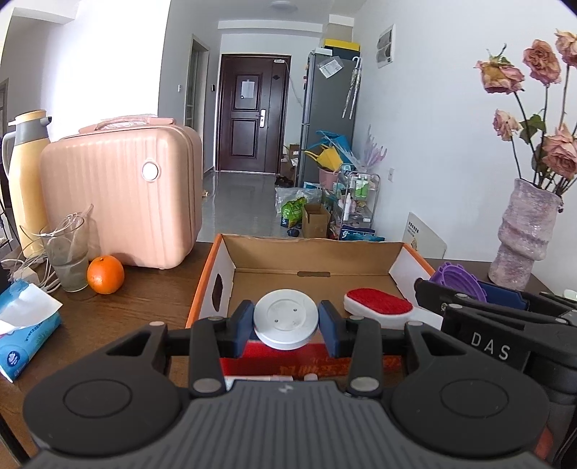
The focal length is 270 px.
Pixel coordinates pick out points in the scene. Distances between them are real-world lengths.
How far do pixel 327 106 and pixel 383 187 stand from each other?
1321 millimetres

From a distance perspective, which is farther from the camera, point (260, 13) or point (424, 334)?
point (260, 13)

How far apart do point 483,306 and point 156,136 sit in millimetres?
393

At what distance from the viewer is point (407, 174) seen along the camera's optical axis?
1.468 meters

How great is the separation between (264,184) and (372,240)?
2548 millimetres

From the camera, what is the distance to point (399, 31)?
137.1cm

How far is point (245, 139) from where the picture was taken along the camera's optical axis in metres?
4.331

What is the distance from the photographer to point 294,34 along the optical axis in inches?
136.07

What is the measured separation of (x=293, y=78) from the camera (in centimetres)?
385.5

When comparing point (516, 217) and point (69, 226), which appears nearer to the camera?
point (69, 226)

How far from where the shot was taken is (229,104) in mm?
4060

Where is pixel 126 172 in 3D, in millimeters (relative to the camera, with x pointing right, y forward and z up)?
(-234, 335, 99)

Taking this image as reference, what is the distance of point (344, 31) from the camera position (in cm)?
265.5

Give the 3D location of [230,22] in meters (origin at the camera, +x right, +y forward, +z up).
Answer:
(-0.904, 3.191, 3.473)

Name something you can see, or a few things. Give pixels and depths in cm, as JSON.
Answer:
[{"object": "box", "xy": [307, 252], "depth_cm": 44.5}, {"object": "red brush", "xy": [378, 305], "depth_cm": 31.0}, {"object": "white disc", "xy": [286, 319], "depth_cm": 14.5}]

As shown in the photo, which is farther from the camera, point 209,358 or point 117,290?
point 117,290

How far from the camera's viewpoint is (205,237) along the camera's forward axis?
230.5cm

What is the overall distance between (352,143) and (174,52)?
85.89 inches
